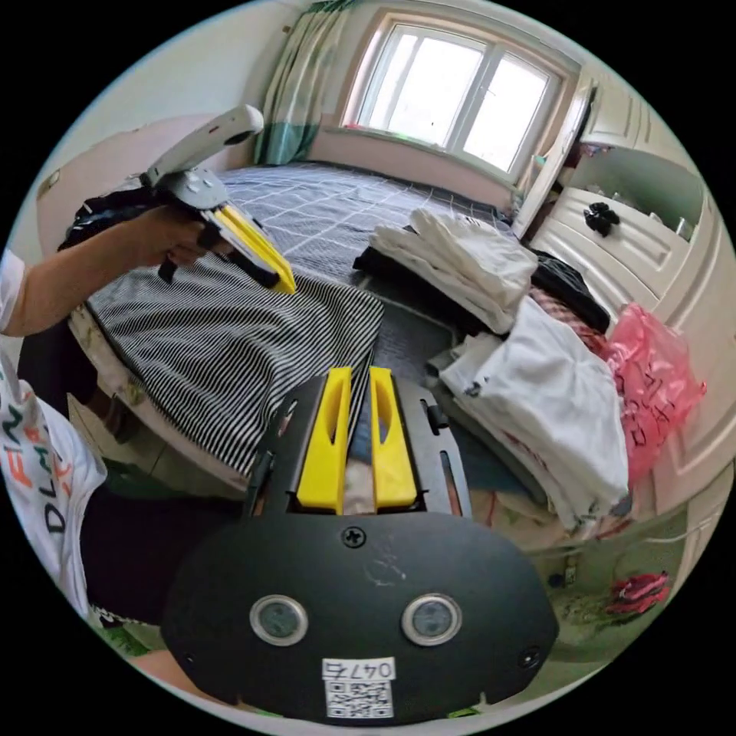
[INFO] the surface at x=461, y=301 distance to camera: 27 centimetres
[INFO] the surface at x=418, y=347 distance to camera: 30 centimetres
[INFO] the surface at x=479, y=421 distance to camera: 21 centimetres
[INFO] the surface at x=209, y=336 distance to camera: 22 centimetres
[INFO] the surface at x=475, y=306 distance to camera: 27 centimetres
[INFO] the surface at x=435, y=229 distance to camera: 28 centimetres
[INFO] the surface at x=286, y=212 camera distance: 49 centimetres
